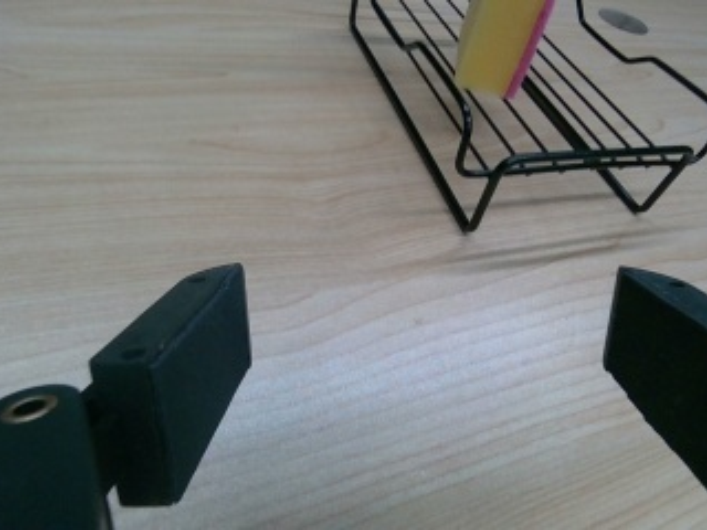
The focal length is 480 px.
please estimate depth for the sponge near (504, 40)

Depth: 20.9 centimeters.

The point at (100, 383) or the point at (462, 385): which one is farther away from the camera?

It would be the point at (462, 385).

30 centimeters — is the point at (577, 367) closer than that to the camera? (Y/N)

Y

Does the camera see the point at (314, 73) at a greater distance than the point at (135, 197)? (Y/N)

Y

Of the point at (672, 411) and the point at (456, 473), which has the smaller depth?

It looks like the point at (672, 411) is nearer.

